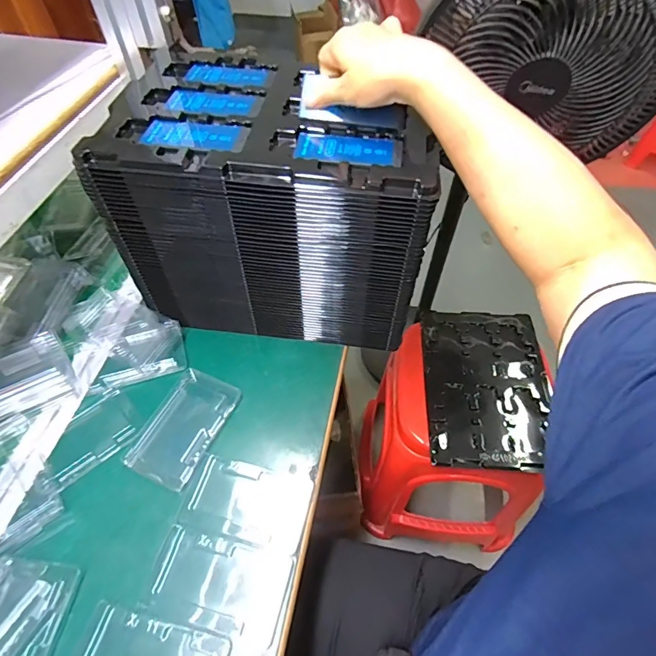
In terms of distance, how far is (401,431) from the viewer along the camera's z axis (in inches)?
31.49

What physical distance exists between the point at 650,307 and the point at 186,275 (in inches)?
17.51

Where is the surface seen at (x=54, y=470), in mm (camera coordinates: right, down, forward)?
(-292, 152, 457)

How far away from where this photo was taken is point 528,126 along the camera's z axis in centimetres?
33.8

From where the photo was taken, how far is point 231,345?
0.566 meters

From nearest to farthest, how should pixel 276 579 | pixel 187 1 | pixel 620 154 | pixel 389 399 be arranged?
pixel 276 579, pixel 389 399, pixel 620 154, pixel 187 1

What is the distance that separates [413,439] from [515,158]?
1.817 feet

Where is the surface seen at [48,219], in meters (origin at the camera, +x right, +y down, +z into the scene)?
(-0.466, -0.182, 0.717)

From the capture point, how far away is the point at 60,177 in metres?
0.479

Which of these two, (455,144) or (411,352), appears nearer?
(455,144)

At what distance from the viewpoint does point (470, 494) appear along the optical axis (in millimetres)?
1145

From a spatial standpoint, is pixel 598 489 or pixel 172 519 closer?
pixel 598 489

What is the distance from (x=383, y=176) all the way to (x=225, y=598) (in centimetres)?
41.2

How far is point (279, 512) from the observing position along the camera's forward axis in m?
0.442

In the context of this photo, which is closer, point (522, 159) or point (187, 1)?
point (522, 159)

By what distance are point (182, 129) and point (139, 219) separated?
10.0cm

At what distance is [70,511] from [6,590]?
0.270 ft

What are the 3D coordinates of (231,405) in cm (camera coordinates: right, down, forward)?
(-11.5, 9.2, 51.0)

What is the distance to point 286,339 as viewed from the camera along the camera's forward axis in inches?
22.63

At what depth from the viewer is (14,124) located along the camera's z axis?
0.525 metres

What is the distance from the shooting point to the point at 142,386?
529 mm

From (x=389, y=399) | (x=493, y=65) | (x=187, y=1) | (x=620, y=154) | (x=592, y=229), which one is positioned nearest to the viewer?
(x=592, y=229)

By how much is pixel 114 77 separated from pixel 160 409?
429 mm
